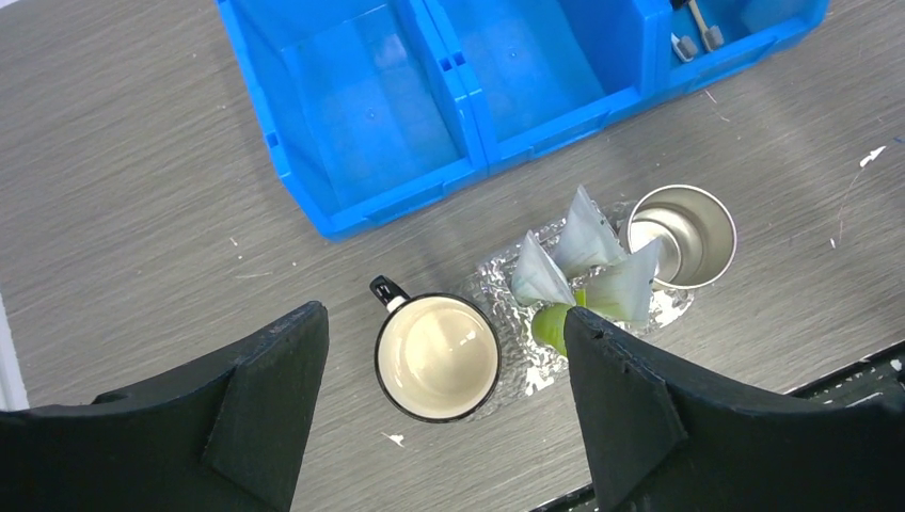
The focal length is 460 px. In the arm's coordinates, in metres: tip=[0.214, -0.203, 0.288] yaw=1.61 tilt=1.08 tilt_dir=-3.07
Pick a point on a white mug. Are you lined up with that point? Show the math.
White mug: pixel (438, 344)
Spot straight below the gripper: (464, 337)
Error right in the picture ≈ -0.019 m
Error up in the picture ≈ -0.004 m
Picture right, in the arm's axes = (cos(yaw), sin(yaw)) = (cos(1.61), sin(1.61)) = (-0.039, 0.999)
Picture up, in the arm's axes = (-sin(yaw), cos(yaw)) = (-0.999, -0.039)
Move = error right * picture right + error up * picture up = -0.019 * (-0.039, 0.999) + (-0.004) * (-0.999, -0.039) = (0.005, -0.019) m
New position = tip + move = (0.214, -0.203) + (0.005, -0.019) = (0.219, -0.222) m
Distance to move = sqrt(0.005^2 + (-0.019)^2) = 0.01965 m
Lined up (within 0.02 m)? 0.01965 < 0.02, so yes
